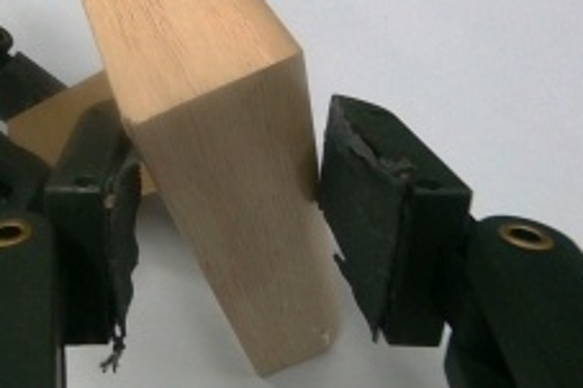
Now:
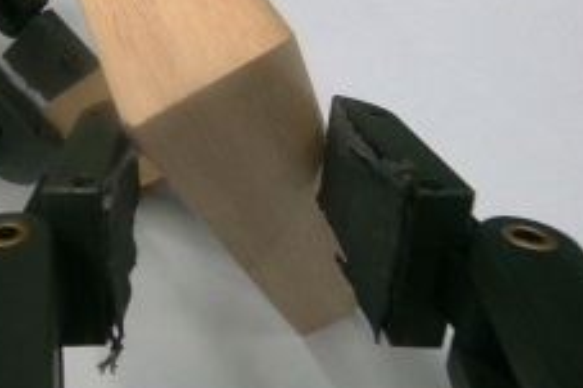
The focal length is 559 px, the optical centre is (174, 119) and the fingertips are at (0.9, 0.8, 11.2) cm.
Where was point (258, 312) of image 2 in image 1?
[224, 351]
